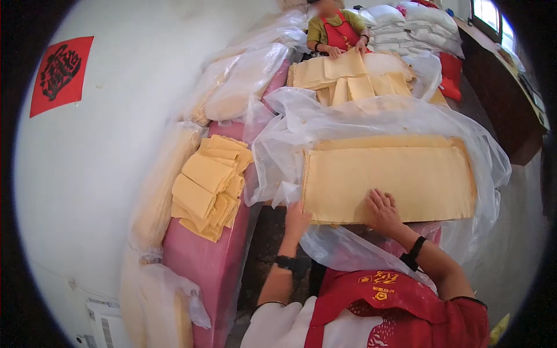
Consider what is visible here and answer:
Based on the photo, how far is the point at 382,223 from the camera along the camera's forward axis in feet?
1.59

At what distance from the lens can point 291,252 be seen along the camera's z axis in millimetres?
474

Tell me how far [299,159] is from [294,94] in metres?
0.29

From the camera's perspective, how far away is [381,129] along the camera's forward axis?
0.62m

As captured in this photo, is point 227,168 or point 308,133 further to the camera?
point 308,133

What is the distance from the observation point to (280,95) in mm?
633

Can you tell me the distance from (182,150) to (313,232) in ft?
2.54

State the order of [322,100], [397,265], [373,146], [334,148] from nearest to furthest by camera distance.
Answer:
[397,265] → [373,146] → [334,148] → [322,100]

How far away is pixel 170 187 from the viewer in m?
0.78

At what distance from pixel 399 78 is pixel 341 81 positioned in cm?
34.6

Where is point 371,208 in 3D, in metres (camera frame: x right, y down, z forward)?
(0.280, 0.103, 0.517)

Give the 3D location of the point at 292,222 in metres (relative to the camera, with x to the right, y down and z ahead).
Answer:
(0.024, 0.139, 0.528)

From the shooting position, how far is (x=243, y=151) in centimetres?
73.2

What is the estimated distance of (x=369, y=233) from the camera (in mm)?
556

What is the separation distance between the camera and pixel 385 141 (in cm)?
59.9

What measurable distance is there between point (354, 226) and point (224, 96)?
95.0 centimetres

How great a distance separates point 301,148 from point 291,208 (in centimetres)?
29.4

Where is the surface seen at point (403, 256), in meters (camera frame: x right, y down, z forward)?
(0.388, 0.259, 0.438)

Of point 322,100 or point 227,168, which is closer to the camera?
point 227,168

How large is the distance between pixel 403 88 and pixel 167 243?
1.48 metres

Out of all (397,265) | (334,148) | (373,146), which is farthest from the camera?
(334,148)

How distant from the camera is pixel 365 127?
2.125 feet
